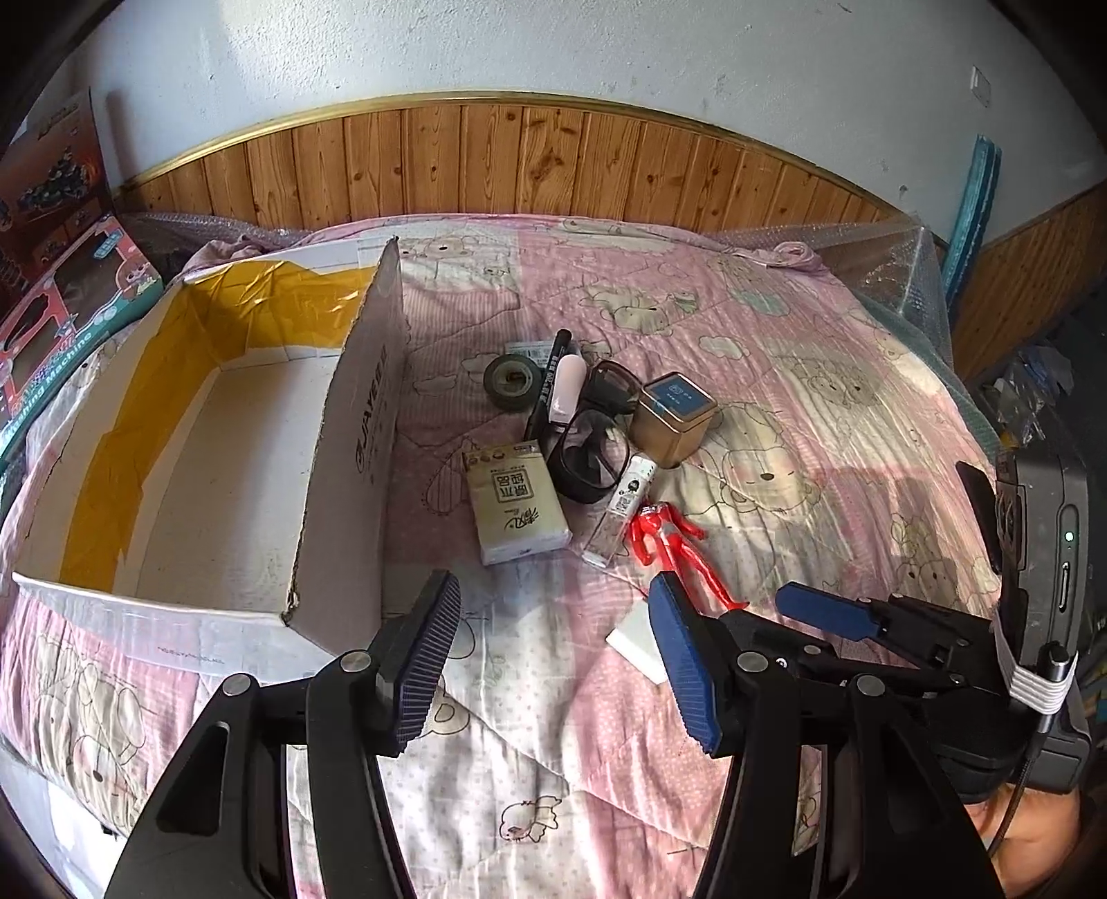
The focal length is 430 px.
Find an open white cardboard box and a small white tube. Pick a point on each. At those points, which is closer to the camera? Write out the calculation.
Open white cardboard box: at (360, 442), depth ≈ 21.3 cm
Small white tube: at (623, 505), depth ≈ 27.8 cm
Comparison: 21.3 < 27.8
Closer: open white cardboard box
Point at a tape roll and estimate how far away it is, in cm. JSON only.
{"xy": [512, 376], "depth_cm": 35.9}
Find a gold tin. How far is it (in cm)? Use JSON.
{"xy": [671, 415], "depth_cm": 29.4}
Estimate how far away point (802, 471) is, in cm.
34.0
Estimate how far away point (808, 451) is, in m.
0.357
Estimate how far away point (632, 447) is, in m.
0.339
